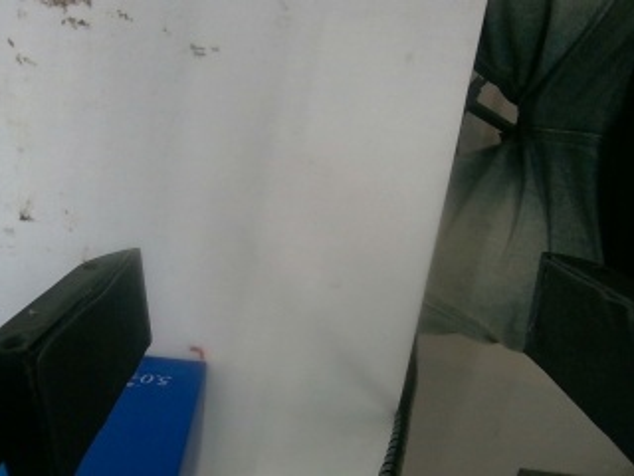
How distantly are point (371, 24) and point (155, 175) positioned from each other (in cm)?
15.5

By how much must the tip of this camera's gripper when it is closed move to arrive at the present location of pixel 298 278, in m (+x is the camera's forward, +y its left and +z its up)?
(0.167, 0.016, -0.019)

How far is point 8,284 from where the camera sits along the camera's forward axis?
259 mm

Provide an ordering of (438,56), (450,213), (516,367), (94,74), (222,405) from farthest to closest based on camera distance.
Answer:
(516,367), (450,213), (222,405), (438,56), (94,74)

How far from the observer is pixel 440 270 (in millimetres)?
409

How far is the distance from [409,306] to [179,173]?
17.3 centimetres

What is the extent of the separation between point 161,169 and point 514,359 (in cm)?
108.4

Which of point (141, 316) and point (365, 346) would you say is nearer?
point (141, 316)

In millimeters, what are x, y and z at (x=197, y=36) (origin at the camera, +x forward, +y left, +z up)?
(240, 68, 114)

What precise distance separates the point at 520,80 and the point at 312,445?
1.281ft

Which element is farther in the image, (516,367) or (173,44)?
(516,367)

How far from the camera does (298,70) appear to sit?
25.2 centimetres

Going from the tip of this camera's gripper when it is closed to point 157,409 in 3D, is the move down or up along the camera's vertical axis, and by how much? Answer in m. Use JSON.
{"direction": "down", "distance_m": 0.087}

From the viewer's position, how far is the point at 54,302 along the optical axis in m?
0.071

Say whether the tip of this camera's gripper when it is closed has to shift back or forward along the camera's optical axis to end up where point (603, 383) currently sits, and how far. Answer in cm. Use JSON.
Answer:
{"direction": "back", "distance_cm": 3.6}

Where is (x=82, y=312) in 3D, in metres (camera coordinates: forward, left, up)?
(0.070, 0.039, -0.012)

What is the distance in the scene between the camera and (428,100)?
0.870 ft

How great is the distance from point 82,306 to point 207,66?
20.8 cm

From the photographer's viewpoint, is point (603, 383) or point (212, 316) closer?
point (603, 383)

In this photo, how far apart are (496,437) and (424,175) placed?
3.661 ft

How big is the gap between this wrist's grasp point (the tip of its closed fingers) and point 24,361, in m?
0.072

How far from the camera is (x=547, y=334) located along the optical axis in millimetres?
92

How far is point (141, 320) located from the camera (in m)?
0.091

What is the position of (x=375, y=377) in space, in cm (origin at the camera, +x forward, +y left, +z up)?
(30.5, -4.1, -9.8)

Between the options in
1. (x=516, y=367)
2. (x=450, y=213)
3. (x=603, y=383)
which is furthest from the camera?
(x=516, y=367)

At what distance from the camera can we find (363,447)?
1.040 ft

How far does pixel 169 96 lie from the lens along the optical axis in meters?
0.246
